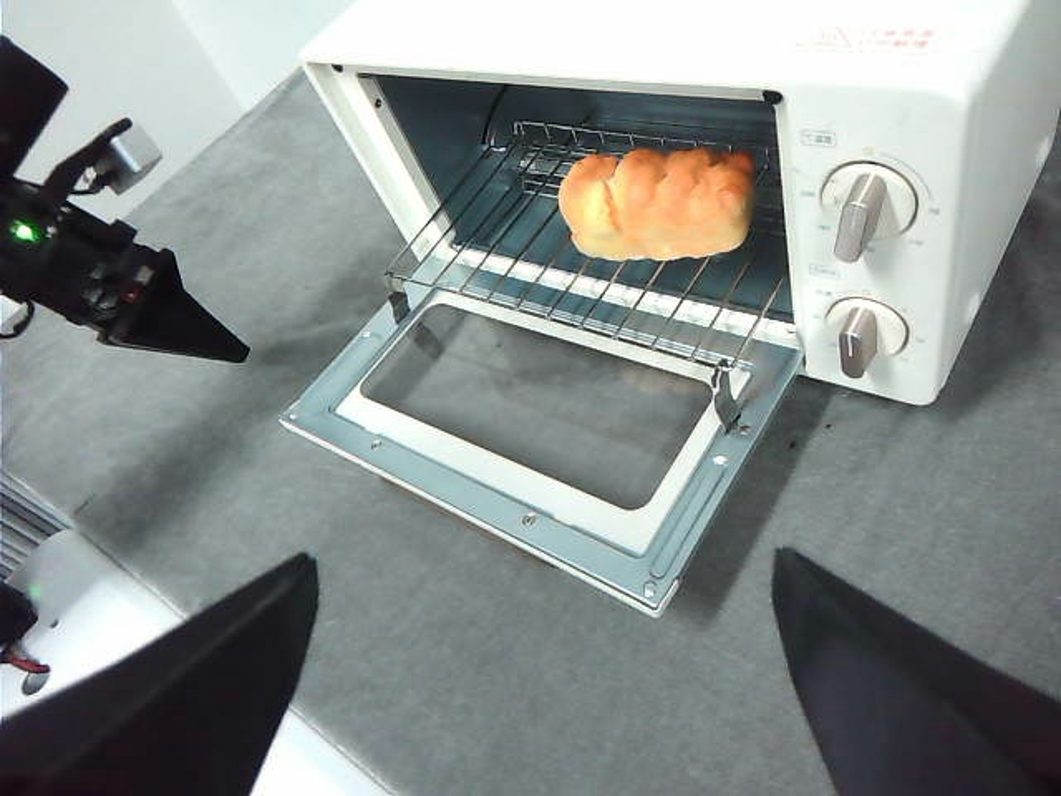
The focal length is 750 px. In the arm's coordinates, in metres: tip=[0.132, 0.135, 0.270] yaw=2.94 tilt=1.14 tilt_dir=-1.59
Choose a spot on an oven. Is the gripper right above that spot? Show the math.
Oven: pixel (929, 100)
Where the gripper would land: below the image
Error right in the image ≈ 0.116 m
Error up in the image ≈ 0.181 m
Image right, in the arm's axes = (cos(yaw), sin(yaw)) = (cos(2.94), sin(2.94)) = (-0.980, 0.200)
Image up, in the arm's axes = (-sin(yaw), cos(yaw)) = (-0.200, -0.980)
Move = error right * image right + error up * image up = 0.116 * (-0.980, 0.200) + 0.181 * (-0.200, -0.980) = (-0.150, -0.154) m
Goal = tip + move = (0.132, 0.135) + (-0.150, -0.154) = (-0.018, -0.019) m
Distance to move = sqrt((-0.150)^2 + (-0.154)^2) = 0.215 m
Lined up (within 0.02 m)? 0.215 >= 0.02, so no
